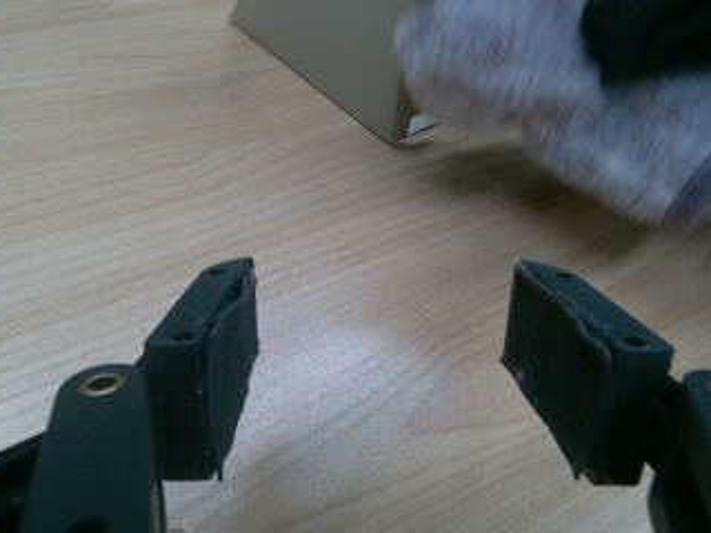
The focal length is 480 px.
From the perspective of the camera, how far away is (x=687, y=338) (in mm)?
154

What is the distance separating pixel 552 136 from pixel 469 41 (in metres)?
0.039

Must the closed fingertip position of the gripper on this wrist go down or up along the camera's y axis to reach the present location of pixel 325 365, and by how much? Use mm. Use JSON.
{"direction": "down", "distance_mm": 20}

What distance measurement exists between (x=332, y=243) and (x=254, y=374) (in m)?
0.054

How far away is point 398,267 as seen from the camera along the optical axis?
0.526ft

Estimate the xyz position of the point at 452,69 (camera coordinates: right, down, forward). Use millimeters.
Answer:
(27, -56, 138)

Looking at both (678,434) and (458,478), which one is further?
(458,478)

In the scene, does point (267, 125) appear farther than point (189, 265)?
Yes

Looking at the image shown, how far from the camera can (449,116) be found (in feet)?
0.498

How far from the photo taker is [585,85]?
0.451ft

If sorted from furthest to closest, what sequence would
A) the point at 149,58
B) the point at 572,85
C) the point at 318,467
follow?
the point at 149,58 > the point at 572,85 > the point at 318,467

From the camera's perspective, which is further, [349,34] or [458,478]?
[349,34]

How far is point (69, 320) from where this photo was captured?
134 millimetres

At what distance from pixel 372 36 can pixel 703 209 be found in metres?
0.128

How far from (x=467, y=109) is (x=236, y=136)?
0.097 metres

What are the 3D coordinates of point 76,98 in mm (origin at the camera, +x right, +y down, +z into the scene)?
(-121, -73, 203)

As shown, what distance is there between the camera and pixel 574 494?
0.119 metres

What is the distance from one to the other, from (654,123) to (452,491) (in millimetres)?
112

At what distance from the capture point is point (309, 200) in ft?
0.581

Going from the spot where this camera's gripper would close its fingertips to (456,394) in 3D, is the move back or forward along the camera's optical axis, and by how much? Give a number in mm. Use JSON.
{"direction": "forward", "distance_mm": 19}

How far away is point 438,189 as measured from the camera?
0.188 metres

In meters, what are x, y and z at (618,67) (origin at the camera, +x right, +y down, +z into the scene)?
(0.072, -0.054, 0.134)

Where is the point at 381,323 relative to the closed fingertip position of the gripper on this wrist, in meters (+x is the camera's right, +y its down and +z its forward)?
(0.003, 0.009, 0.032)

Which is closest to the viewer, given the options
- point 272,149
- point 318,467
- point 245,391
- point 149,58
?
point 245,391

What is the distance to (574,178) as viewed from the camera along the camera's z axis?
0.498 feet

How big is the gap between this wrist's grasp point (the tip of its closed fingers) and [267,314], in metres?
0.043

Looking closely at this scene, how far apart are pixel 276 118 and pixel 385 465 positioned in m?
0.151
